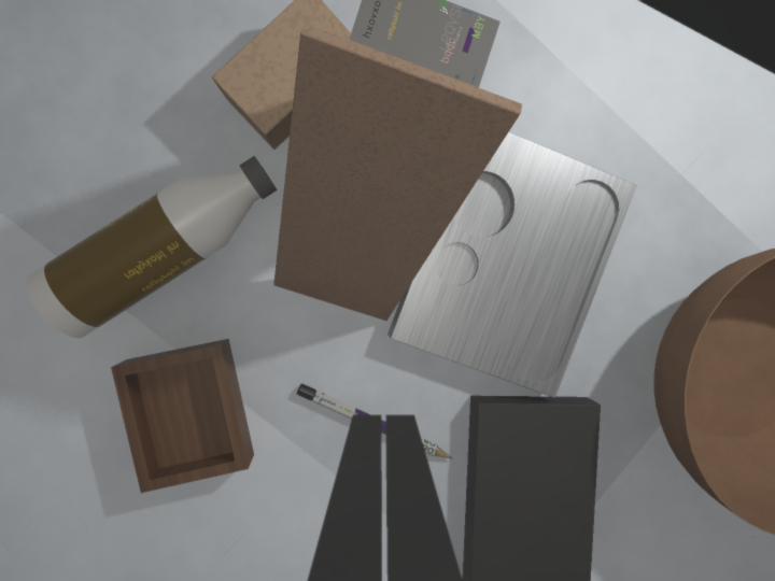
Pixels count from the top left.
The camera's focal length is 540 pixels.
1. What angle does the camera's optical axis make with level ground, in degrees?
approximately 84°
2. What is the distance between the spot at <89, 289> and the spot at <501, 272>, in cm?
approximately 30.3 centimetres
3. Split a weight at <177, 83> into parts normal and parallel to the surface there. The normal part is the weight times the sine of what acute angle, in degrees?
approximately 90°
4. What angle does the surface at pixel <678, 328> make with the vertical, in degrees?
approximately 9°
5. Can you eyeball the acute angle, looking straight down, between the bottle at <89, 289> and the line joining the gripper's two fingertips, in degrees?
approximately 33°
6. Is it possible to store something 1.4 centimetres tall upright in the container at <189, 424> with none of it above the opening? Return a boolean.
true
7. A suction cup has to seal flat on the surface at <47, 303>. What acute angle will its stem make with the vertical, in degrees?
approximately 2°
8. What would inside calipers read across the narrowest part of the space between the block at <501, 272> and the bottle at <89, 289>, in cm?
approximately 12.1 centimetres
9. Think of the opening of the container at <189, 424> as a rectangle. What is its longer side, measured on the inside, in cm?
approximately 8.2 centimetres
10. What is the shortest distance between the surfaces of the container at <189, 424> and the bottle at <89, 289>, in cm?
approximately 3.0 centimetres
